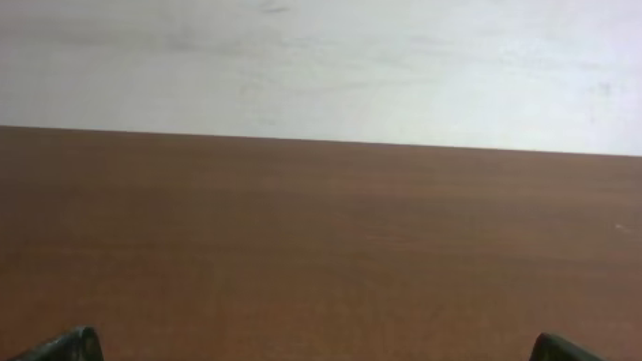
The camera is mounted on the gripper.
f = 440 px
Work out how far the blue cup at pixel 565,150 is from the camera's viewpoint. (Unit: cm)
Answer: The camera can't see the blue cup from here.
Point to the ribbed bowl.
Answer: The camera can't see the ribbed bowl from here.
